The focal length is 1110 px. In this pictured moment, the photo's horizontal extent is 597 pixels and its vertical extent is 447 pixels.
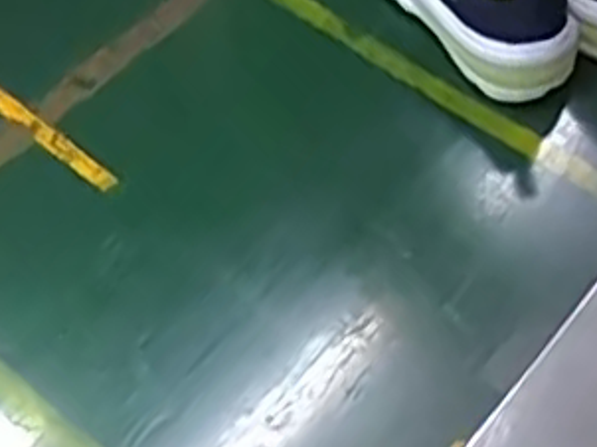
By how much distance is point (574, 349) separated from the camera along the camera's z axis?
62.6 centimetres

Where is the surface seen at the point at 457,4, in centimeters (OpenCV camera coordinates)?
(11.0, -15.1, 77.0)

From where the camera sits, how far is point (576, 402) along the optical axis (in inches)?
24.33

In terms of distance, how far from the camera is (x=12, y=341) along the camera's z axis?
2.219 ft

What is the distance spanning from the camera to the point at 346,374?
0.66 meters

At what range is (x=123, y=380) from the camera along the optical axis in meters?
0.65

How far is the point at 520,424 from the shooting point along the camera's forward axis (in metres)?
0.60

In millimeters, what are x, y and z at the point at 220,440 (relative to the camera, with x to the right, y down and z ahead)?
(-44, 123, 633)

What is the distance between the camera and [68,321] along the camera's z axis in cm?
68.1

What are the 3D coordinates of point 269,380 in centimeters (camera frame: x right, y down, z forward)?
(-1.6, 9.2, 65.4)

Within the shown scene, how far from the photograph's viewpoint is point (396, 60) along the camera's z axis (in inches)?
31.86

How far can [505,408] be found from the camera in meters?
0.60
